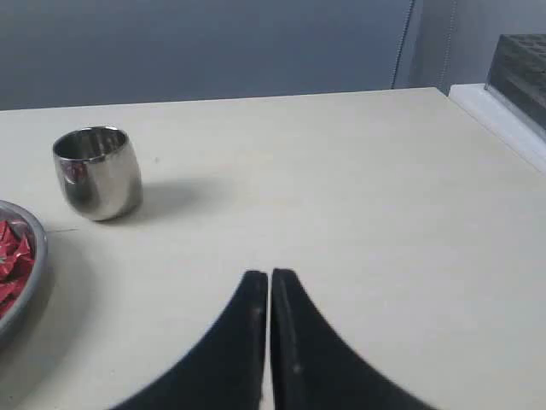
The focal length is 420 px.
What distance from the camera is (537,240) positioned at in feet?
1.289

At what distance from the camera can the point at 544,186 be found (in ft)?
1.518

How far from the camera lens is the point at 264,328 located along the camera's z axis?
0.288 ft

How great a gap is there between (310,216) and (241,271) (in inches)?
3.89

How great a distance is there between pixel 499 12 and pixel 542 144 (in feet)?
1.212

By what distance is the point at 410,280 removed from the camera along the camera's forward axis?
352mm

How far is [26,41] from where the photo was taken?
0.773 m

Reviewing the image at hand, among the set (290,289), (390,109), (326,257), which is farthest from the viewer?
(390,109)

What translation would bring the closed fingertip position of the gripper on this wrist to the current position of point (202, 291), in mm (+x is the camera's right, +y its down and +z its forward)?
(-56, 53, 223)

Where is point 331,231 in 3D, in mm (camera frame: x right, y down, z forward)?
(58, 42, 404)

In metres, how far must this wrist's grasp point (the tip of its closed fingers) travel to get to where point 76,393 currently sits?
0.224

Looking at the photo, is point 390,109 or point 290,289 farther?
point 390,109

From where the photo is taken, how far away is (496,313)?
326 mm

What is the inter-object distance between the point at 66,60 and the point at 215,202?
0.557 metres

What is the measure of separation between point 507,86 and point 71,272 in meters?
0.601

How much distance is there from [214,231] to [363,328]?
6.44 inches

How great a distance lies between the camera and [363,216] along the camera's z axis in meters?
0.422

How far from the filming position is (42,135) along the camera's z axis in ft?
1.839

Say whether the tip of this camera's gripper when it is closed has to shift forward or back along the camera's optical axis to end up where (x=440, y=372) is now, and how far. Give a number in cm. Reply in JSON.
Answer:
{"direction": "forward", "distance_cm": 16.6}

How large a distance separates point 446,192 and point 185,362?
434 mm

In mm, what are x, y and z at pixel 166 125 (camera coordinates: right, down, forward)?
(-145, -86, 584)

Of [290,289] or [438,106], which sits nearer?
[290,289]

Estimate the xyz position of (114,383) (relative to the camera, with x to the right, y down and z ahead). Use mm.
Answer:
(-104, 130, 281)

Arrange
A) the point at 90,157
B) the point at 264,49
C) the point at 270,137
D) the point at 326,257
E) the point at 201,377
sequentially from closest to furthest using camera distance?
the point at 201,377
the point at 326,257
the point at 90,157
the point at 270,137
the point at 264,49

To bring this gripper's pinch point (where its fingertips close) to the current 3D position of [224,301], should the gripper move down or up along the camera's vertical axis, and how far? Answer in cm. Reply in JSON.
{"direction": "down", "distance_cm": 5.9}

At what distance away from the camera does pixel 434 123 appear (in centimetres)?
58.8
